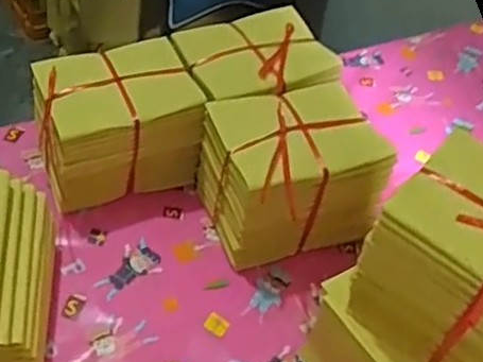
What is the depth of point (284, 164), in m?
0.694
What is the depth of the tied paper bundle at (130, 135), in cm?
79.6
